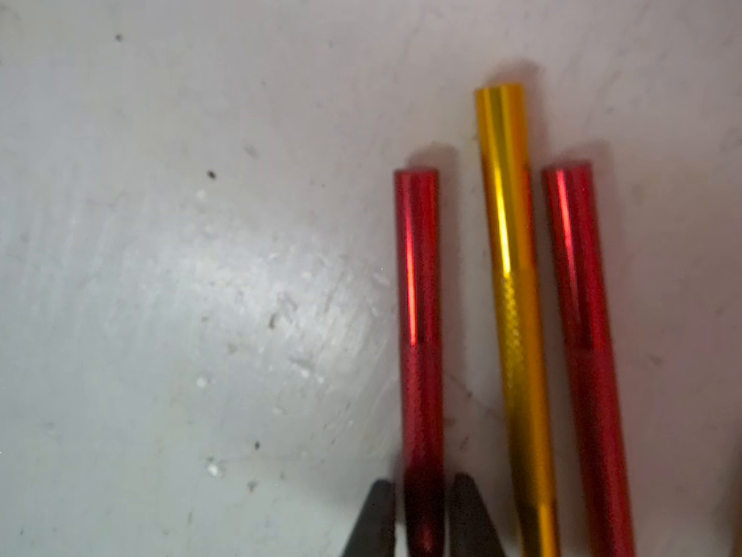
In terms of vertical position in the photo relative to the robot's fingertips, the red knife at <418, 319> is further up.
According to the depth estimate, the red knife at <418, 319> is 0.085 metres from the camera.
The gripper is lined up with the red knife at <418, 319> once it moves 0.002 metres to the left and 0.036 metres up.
